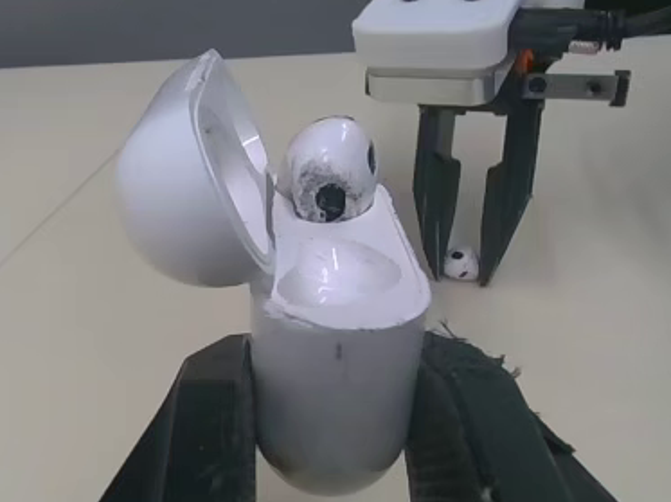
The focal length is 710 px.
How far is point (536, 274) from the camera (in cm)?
29.3
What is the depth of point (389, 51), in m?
0.212
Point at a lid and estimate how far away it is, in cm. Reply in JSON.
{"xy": [195, 186], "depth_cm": 7.1}
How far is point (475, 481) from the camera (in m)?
0.064
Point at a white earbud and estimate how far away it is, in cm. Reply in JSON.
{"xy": [328, 177], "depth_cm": 8.4}
